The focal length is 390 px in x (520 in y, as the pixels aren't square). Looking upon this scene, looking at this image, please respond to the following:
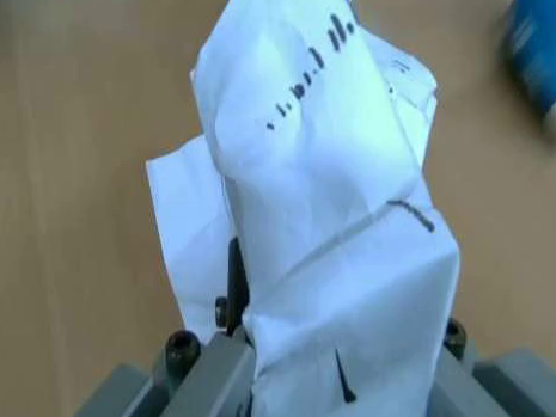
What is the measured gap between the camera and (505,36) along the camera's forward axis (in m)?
0.348

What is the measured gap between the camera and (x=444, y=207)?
278mm

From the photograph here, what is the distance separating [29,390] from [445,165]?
0.975ft

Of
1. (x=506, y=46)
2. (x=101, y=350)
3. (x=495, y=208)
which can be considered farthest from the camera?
(x=506, y=46)

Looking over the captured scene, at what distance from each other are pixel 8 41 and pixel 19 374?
0.249 metres

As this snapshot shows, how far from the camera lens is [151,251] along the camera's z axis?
0.832 feet

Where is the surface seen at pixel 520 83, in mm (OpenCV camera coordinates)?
(196, -76, 334)

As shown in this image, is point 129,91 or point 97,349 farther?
point 129,91

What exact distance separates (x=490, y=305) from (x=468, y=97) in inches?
5.37

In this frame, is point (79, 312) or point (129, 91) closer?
point (79, 312)

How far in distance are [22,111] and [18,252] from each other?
10.6 cm

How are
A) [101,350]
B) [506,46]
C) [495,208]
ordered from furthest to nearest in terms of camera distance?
[506,46] → [495,208] → [101,350]

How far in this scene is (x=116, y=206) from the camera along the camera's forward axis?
268 mm

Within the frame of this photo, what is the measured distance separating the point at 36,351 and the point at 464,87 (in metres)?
0.346

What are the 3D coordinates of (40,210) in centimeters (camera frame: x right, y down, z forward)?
(-17.2, 0.1, 26.4)

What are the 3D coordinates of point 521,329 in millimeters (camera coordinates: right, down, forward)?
(145, 54, 244)

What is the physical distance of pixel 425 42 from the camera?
1.156 ft

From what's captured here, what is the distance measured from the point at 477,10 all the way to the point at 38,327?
0.410 metres

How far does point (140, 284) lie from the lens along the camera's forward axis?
24.3 centimetres

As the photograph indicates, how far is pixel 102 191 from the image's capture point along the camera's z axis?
0.272 m

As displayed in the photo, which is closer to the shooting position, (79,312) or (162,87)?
(79,312)

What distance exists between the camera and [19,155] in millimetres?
284

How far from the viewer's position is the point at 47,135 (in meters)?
0.294
